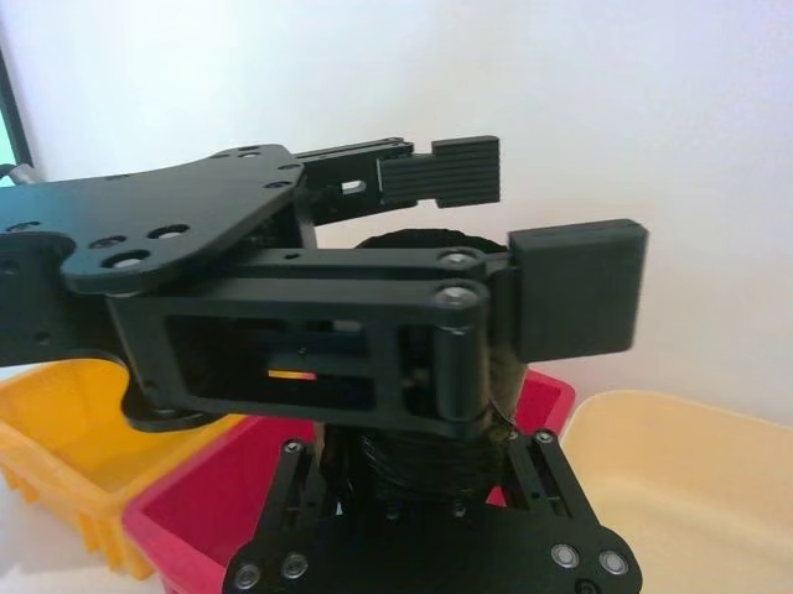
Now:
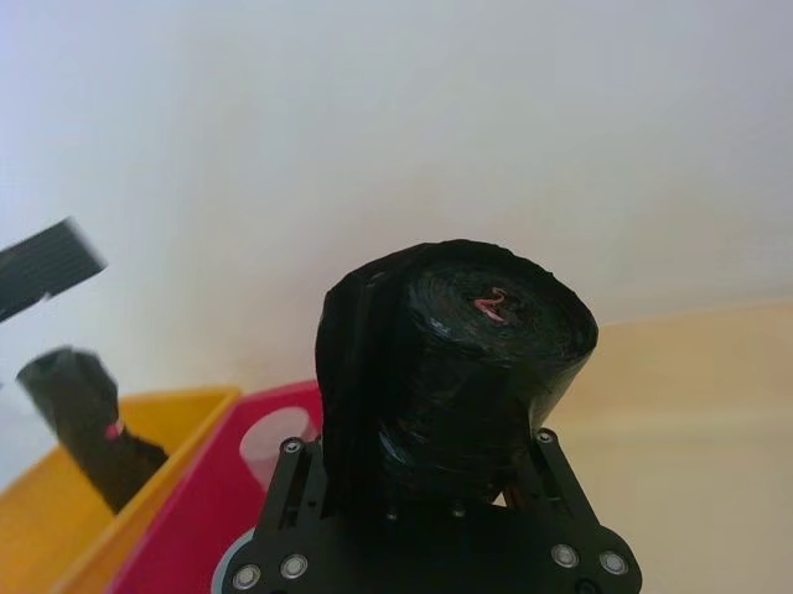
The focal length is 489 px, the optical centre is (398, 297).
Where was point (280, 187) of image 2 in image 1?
hidden
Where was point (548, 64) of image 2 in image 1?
out of view
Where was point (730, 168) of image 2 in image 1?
out of view
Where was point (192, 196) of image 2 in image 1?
[388, 126]
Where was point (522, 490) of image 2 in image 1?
on the gripper
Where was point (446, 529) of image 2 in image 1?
on the gripper
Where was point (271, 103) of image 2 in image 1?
[520, 67]
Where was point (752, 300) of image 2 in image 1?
out of view
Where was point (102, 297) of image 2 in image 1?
hidden
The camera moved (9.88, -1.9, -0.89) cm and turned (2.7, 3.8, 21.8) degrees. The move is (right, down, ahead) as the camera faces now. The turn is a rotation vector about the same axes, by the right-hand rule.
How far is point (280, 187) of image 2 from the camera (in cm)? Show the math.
Same point in image 1: hidden, so can't triangulate
Estimated depth ≈ 40.9 cm
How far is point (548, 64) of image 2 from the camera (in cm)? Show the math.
Same point in image 1: out of view, so can't triangulate
Estimated depth ≈ 30.6 cm
